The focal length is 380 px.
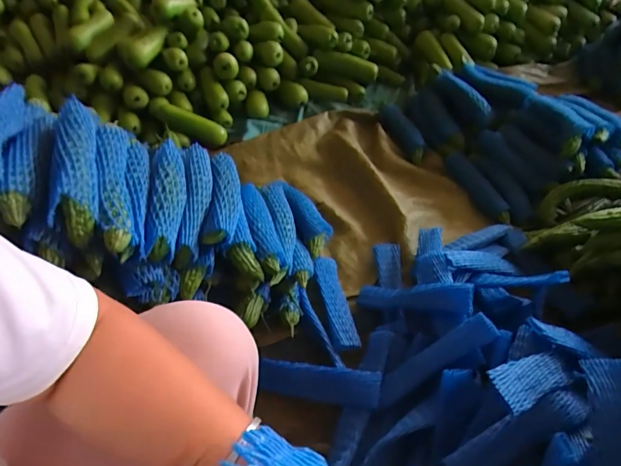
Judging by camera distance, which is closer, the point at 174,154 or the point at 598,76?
the point at 174,154

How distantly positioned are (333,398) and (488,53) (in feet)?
4.305

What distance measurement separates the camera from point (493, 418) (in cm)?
52.8

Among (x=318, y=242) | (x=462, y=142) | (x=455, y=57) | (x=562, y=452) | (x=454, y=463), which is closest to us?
(x=562, y=452)

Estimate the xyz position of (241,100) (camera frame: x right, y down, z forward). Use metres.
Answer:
(-0.213, -0.410, 1.182)

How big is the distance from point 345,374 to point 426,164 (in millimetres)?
665

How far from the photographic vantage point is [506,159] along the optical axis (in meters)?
1.041

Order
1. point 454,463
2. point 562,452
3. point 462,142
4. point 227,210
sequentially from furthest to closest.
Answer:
point 462,142 > point 227,210 > point 454,463 > point 562,452

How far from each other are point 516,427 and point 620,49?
4.421 ft

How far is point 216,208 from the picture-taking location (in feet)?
2.056

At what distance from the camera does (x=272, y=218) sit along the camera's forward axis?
2.448ft

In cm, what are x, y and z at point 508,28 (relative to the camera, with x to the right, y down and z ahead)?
(68.4, -70.6, 131.7)

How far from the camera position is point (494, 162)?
3.481 feet

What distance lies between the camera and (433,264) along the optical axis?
2.389ft

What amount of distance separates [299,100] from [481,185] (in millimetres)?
615

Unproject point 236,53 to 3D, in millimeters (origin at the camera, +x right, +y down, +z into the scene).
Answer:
(-237, -571, 1215)

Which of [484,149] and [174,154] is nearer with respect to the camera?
[174,154]

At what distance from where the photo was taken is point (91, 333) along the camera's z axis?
266 mm

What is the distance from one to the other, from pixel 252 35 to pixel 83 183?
40.36 inches

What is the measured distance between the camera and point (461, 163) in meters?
1.054

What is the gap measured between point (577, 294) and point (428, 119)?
0.670 m

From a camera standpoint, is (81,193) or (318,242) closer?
(81,193)

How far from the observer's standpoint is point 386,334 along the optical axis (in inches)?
26.94
